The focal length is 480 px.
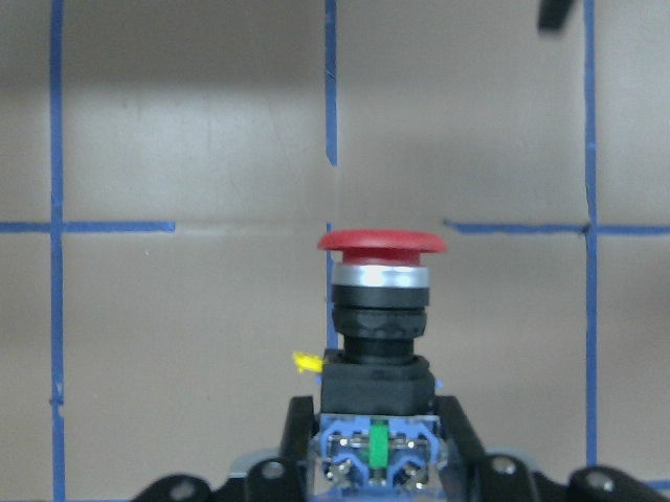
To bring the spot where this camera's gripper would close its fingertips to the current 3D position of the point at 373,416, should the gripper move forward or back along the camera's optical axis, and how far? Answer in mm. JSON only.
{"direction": "back", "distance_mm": 23}

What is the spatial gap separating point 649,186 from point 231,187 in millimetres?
380

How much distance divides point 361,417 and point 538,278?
0.347m

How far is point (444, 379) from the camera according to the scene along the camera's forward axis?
1.421 ft

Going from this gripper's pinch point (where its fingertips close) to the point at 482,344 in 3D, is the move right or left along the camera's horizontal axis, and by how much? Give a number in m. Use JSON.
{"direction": "right", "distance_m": 0.116}

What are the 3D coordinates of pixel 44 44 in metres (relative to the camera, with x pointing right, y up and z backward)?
(-0.257, 0.177, -0.417)

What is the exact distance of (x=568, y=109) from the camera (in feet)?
1.441

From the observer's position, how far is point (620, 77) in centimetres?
44.2

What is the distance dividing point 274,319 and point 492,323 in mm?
195

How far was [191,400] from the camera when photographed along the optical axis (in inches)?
16.61

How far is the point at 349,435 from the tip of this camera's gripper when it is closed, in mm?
27

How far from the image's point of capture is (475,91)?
0.435m

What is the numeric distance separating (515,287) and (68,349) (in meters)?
0.397

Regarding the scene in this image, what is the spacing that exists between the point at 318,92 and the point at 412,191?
0.121 meters

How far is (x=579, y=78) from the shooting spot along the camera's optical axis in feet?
1.444

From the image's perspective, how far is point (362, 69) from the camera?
430mm

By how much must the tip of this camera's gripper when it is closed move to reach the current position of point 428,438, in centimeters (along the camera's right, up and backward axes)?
(1.3, 0.7, 2.5)

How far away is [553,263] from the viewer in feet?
1.437

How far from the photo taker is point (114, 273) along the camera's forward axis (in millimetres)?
419

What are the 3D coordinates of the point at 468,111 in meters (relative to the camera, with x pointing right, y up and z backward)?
(0.114, 0.123, -0.435)

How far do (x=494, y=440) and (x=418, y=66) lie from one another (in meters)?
0.344

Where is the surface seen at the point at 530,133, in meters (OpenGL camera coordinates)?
(0.171, 0.104, -0.437)
